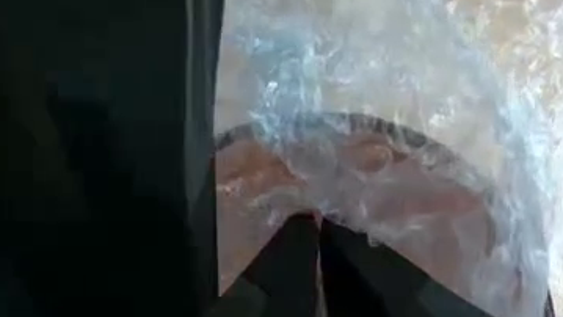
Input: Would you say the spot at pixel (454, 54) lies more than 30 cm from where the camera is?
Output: No.
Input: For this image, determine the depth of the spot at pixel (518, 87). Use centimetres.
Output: 19.3
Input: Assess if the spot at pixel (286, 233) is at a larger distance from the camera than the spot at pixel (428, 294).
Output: Yes.
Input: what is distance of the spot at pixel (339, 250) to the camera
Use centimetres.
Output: 8.6
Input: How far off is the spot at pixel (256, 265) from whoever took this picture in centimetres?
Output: 7.8
